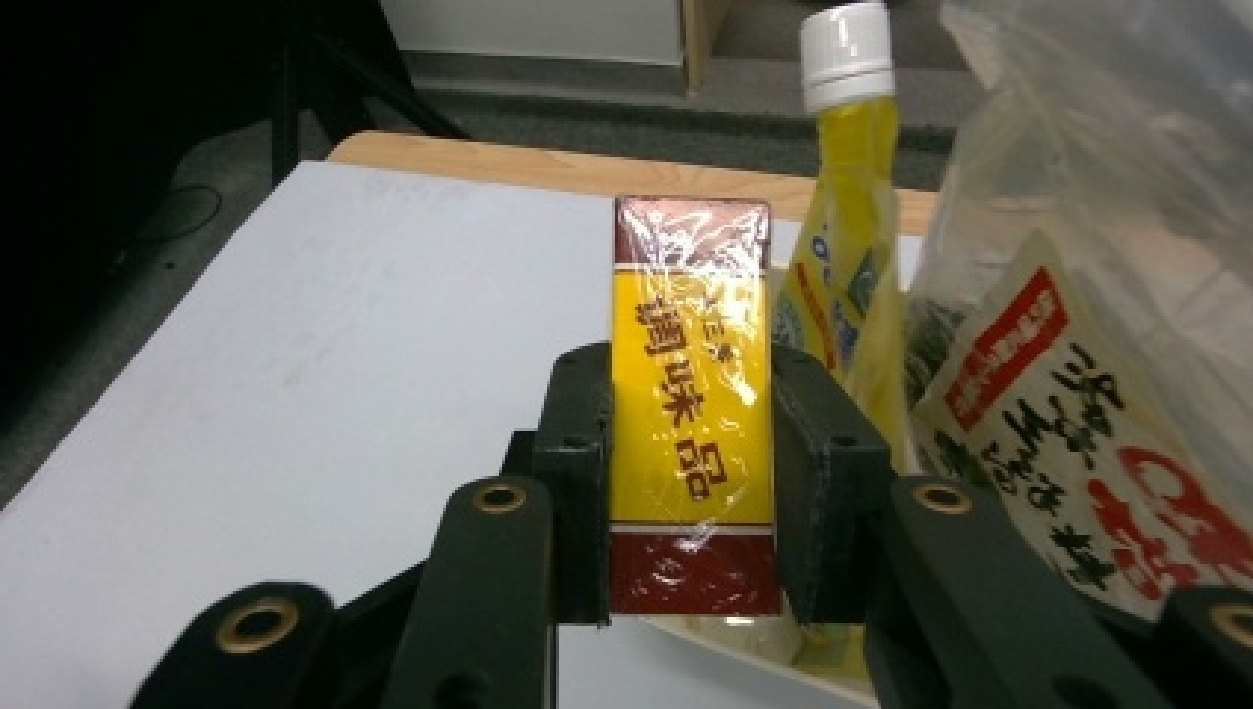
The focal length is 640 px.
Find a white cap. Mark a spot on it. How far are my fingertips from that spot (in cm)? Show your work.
Where the fingertips would meet: at (675, 402), depth: about 11.2 cm
White cap: at (846, 36), depth: about 14.6 cm
Ahead = object depth - fingertip depth = 14.6 - 11.2 = 3.4 cm
Right of the fingertips: about 4.2 cm
Down from the fingertips: about -8.1 cm
Distance = sqrt(ahead^2 + right^2 + down^2) = sqrt(3.4^2 + 4.2^2 + (-8.1)^2) = 9.7 cm
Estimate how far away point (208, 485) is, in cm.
34.8
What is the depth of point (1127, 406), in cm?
11.9
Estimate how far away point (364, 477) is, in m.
0.34
